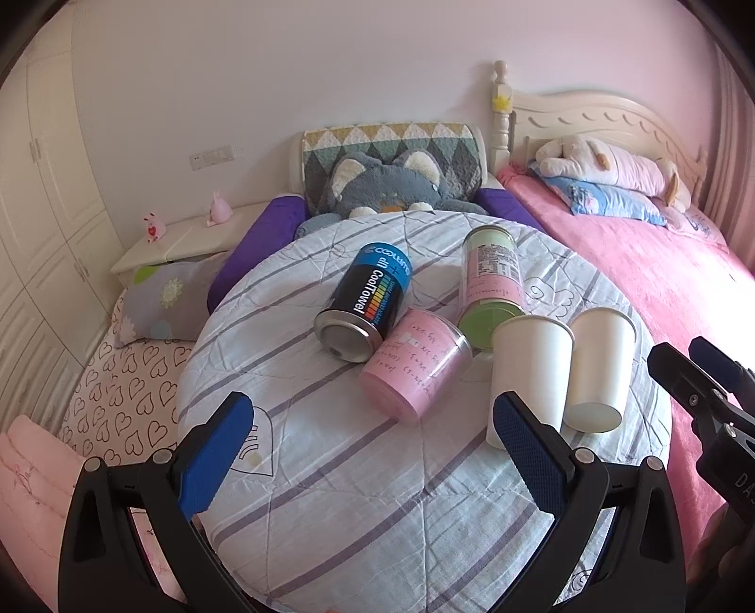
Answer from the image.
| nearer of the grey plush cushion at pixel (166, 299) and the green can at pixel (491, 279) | the green can |
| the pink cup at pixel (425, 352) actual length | 85 mm |
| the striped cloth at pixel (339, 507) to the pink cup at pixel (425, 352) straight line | 128 mm |
